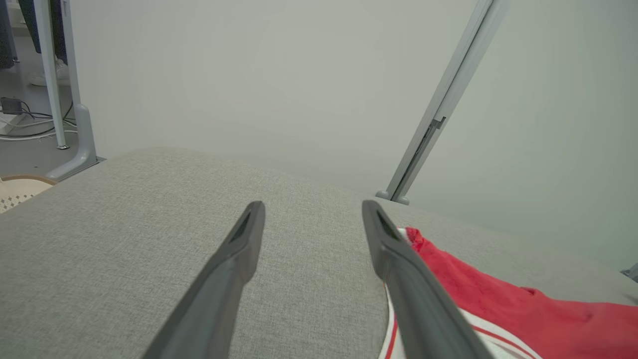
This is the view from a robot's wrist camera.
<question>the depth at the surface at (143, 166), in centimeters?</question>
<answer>~32.6 cm</answer>
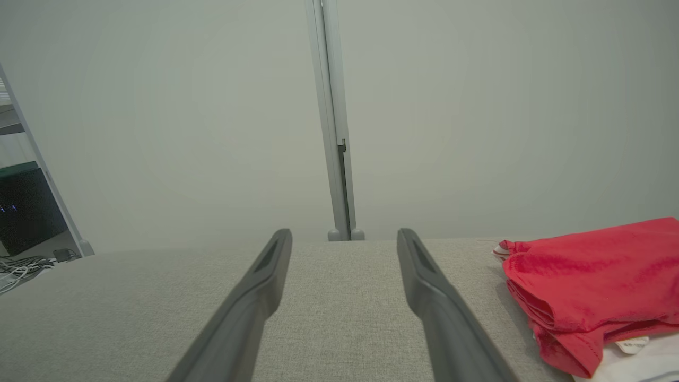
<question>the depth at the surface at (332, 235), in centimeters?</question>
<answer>~77.5 cm</answer>
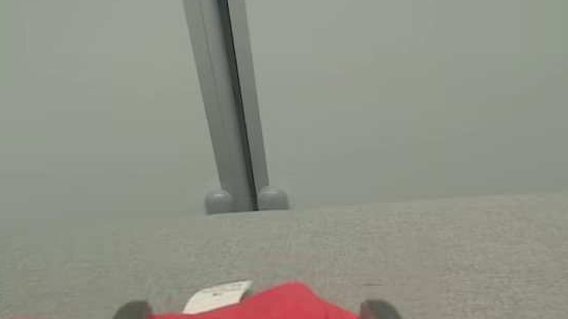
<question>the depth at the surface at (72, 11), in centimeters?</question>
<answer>~59.4 cm</answer>
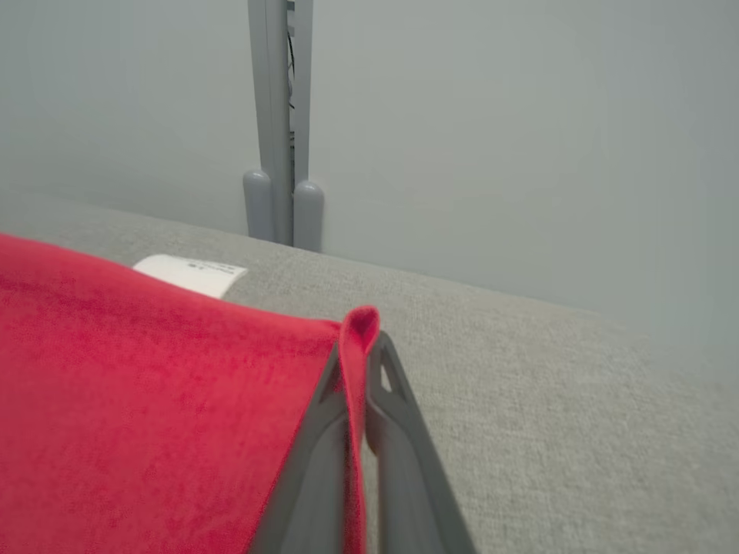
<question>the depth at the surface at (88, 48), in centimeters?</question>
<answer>~42.8 cm</answer>
